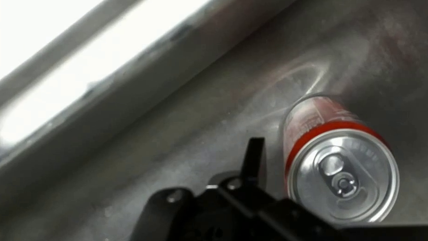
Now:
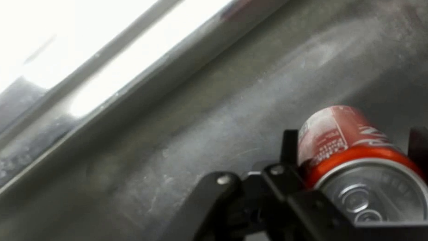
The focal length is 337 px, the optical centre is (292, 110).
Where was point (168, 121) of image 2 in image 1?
[112, 172]
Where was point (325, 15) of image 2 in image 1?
[297, 47]
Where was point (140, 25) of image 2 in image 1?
[53, 52]
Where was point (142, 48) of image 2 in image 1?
[57, 83]
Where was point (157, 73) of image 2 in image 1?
[80, 116]
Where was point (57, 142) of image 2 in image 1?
out of view
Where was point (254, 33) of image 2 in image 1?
[217, 68]
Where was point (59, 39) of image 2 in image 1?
out of view
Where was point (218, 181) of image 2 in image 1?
on the gripper
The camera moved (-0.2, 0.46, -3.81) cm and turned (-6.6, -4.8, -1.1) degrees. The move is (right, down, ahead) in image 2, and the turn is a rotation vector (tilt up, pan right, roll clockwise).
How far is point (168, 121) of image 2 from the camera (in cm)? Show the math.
Same point in image 1: (112, 172)
Lens distortion: small
With the camera's turn undone = (112, 172) rotated by (6.6, 4.8, 1.1) degrees = (148, 128)
Parallax in x = 148 - 168 = -20 px
Pixels from centre = 148 - 292 = -144 px
Depth = (focal length * move right - pixels from centre * move ahead) / parallax = (337 * (-0.2) - (-144) * (-3.81)) / (-20) = (-67.4 - 548.64) / (-20) = -616.04 / (-20) = 30.8 cm
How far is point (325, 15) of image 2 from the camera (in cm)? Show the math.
Same point in image 1: (297, 47)
Lens distortion: small
With the camera's turn undone = (297, 47) rotated by (6.6, 4.8, 1.1) degrees = (328, 6)
Parallax in y = 6 - 15 = -9 px, too small to triangulate
Depth by eye: about 27.9 cm
